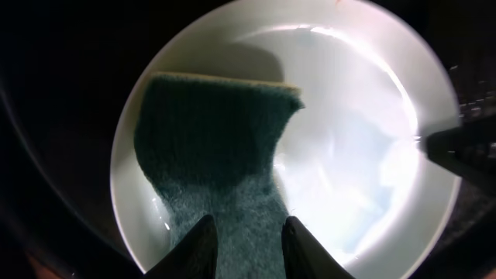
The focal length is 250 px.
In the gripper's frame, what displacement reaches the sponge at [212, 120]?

left: 1.5 cm, then up: 3.1 cm, then forward: 3.3 cm

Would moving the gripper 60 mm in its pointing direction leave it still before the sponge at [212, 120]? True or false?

false

